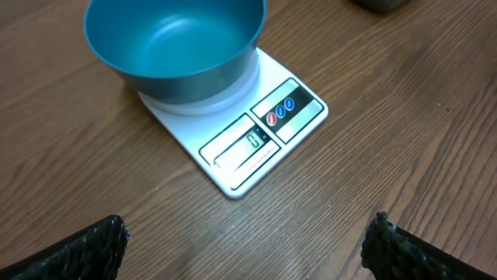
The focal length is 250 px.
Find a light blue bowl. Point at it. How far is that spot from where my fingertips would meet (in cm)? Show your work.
Where the fingertips would meet: at (247, 230), depth ≈ 9.5 cm
Light blue bowl: at (176, 45), depth ≈ 29.3 cm
Ahead = object depth − fingertip depth = 29.3 − 9.5 = 19.8 cm
Right of the fingertips ≈ -8.4 cm
Down from the fingertips ≈ -14.5 cm
Total distance = √(ahead² + right² + down²) = √(19.8² + (-8.4)² + (-14.5)²) = 25.9 cm
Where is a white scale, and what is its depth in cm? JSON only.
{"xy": [238, 129], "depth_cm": 26.7}
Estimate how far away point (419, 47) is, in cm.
35.0
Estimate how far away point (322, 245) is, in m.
0.23
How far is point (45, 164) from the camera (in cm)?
27.2
